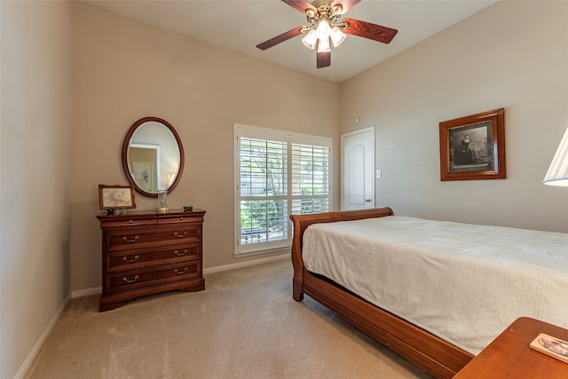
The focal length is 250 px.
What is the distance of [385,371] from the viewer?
5.04 feet

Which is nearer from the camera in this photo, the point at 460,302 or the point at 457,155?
the point at 460,302

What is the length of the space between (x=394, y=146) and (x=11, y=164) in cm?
393

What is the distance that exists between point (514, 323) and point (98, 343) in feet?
7.89

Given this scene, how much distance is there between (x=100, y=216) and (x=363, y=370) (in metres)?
2.45

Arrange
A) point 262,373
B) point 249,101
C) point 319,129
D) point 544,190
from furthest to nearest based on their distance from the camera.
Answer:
point 319,129, point 249,101, point 544,190, point 262,373

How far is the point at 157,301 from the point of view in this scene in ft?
8.16

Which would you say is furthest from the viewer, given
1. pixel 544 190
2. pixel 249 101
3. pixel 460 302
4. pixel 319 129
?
pixel 319 129

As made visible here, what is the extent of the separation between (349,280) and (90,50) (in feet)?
11.3

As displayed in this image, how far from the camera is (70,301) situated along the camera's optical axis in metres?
2.50

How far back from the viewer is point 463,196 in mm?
2912

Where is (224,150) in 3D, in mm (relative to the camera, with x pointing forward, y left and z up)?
(3436, 820, 534)

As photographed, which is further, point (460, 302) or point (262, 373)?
point (262, 373)

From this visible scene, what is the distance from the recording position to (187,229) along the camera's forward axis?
2.71m

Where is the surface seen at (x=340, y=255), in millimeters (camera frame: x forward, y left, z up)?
(2008, -451, -525)

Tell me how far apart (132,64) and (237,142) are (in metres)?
1.48

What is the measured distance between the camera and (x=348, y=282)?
1.92 m

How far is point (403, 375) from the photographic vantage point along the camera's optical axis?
4.94 ft

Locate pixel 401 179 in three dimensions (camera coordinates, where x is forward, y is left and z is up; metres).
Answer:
(3.60, -1.69, 0.14)

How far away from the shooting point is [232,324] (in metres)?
2.07

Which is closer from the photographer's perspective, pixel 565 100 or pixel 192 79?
pixel 565 100

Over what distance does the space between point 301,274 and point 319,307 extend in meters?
0.33

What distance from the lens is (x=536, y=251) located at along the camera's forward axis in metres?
1.41
